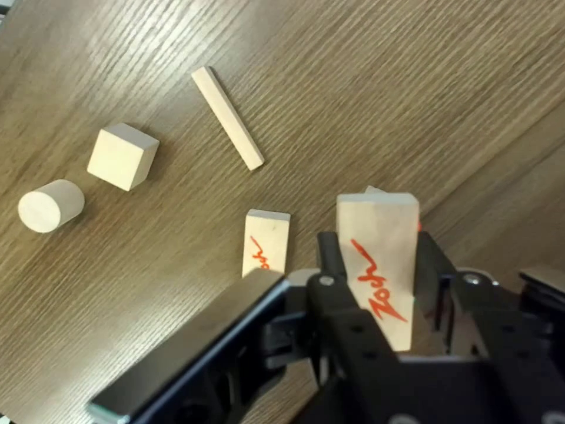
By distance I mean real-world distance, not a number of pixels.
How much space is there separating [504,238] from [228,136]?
192 mm

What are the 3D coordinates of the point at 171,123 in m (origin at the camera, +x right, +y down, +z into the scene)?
(-0.072, -0.058, 0.287)

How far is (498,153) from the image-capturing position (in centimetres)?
26.3

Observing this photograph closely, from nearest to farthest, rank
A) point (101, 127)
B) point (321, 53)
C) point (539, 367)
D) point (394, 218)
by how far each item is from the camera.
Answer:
point (539, 367)
point (394, 218)
point (321, 53)
point (101, 127)

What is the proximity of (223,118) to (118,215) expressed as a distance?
0.360 ft

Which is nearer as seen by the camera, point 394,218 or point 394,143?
point 394,218

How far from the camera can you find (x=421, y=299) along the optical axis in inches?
6.08

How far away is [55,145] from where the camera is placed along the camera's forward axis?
30.4cm

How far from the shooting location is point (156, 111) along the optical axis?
0.939 feet

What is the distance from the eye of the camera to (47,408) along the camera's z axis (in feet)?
1.27

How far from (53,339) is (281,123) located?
257mm

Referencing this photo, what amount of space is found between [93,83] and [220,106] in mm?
87

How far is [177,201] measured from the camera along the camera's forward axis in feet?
1.00

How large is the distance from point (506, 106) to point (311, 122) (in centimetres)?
11.9

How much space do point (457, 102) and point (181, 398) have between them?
0.24 metres

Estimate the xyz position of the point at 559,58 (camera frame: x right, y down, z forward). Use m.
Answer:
(0.160, -0.089, 0.241)

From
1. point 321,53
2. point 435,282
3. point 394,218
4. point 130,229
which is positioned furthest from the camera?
point 130,229

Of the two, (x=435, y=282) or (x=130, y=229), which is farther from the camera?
(x=130, y=229)

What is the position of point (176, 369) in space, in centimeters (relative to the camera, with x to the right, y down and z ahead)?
(-2.2, 3.3, 9.0)

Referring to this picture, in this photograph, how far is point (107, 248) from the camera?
12.76 inches

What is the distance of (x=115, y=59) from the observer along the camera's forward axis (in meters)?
0.28

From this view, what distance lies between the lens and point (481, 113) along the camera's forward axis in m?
0.26

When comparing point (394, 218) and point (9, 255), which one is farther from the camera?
point (9, 255)
